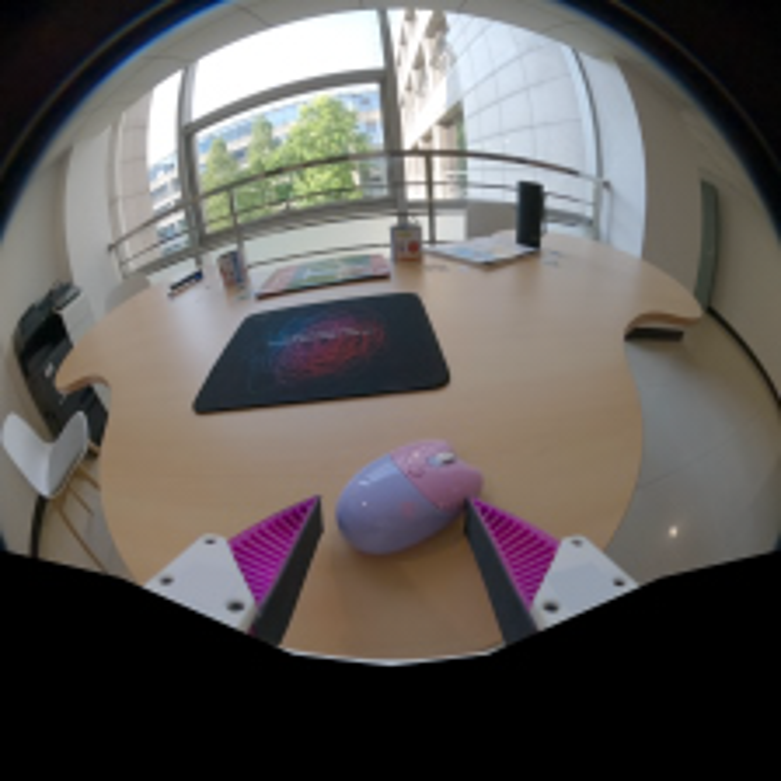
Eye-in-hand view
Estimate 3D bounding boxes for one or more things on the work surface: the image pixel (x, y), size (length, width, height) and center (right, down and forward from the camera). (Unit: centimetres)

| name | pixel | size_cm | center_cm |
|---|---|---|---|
| purple computer mouse | [409, 493] | [9.4, 5.8, 3.7] | [1.2, 7.2, 19.1] |

